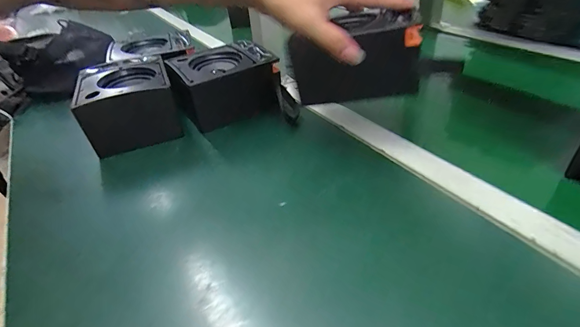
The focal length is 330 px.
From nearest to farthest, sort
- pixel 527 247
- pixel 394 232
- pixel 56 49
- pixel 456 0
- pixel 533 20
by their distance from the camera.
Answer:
pixel 527 247 → pixel 394 232 → pixel 56 49 → pixel 533 20 → pixel 456 0

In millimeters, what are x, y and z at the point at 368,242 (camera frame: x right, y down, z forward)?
(110, 109, 458)

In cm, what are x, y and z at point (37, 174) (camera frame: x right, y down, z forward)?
(-48.1, 2.1, 62.8)

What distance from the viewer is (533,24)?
0.691 m

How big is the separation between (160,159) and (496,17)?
75.8cm

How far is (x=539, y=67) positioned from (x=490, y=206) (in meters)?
0.431

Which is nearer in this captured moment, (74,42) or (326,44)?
(326,44)

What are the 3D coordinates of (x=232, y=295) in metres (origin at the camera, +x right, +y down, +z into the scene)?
(-0.107, 0.246, 0.617)

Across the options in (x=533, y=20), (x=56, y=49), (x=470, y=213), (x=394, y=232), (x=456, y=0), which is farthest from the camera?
(x=456, y=0)

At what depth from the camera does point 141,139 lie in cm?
45.8

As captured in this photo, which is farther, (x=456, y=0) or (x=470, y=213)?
(x=456, y=0)

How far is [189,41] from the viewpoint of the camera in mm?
561

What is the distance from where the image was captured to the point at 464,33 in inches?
27.90

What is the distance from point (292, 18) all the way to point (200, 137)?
21.6cm

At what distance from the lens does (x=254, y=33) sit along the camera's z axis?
56.3 centimetres

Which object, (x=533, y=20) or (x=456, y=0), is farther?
(x=456, y=0)

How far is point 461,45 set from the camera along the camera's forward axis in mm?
727

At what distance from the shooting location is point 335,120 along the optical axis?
18.49 inches

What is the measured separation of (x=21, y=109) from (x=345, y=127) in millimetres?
551

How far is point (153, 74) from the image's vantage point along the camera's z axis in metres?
0.467

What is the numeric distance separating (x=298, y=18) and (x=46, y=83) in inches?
19.36

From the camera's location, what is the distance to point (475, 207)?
0.330 metres

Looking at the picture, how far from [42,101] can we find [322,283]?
1.847ft
